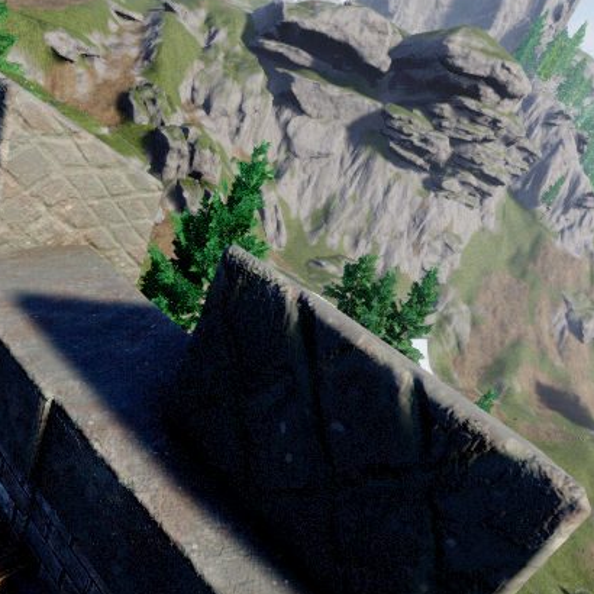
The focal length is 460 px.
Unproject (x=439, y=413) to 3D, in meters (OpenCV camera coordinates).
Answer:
(0.40, 0.33, 1.36)

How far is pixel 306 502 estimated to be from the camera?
1.68 metres

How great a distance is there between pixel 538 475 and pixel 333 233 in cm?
7854

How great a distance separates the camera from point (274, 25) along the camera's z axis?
76305 mm

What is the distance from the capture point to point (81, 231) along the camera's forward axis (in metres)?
3.14

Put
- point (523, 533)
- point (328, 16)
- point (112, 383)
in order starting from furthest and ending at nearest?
point (328, 16), point (112, 383), point (523, 533)

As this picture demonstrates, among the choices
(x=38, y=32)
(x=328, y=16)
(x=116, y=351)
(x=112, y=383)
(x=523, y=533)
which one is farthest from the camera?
(x=328, y=16)

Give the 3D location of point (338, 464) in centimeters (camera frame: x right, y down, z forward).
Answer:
(13, 55, 158)

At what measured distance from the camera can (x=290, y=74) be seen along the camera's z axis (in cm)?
7686

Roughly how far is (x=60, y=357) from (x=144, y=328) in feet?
1.77

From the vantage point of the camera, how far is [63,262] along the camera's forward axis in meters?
2.90

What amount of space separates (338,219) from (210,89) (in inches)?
1160

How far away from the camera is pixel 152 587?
176 cm

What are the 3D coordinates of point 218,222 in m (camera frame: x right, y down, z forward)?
(-2.04, -1.93, 11.67)

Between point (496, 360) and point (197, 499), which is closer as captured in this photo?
point (197, 499)

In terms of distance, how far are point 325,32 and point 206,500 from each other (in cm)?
8661

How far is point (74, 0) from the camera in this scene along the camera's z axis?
59.6 meters

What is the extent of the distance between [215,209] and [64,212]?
961cm

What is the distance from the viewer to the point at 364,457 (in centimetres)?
152

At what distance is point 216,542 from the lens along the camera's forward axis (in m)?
1.72

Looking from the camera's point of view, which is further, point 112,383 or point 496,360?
point 496,360

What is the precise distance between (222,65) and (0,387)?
261 feet
